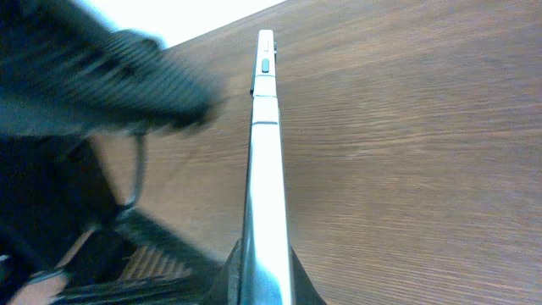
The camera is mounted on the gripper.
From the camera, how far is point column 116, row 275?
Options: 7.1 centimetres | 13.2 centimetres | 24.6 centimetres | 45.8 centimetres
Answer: 13.2 centimetres
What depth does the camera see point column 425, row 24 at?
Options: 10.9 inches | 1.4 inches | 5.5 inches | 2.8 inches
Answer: 10.9 inches
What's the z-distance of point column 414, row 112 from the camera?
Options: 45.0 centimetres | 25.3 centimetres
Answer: 25.3 centimetres
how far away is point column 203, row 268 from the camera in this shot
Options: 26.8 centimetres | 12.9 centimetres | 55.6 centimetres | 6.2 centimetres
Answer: 12.9 centimetres
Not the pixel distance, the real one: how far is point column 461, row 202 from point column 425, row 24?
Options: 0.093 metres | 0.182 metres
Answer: 0.182 metres
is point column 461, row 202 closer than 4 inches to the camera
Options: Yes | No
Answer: No
